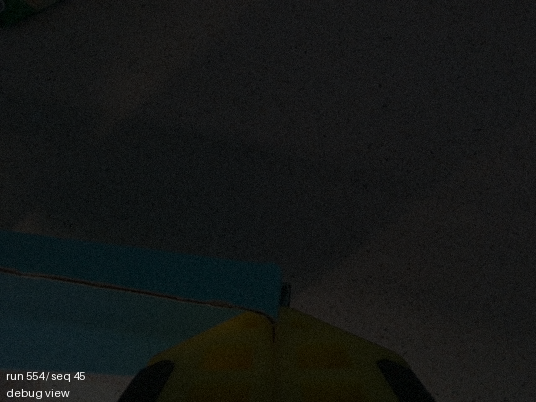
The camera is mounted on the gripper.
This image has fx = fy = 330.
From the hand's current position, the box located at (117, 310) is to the left.
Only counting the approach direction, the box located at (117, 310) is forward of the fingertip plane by 1.5 centimeters.
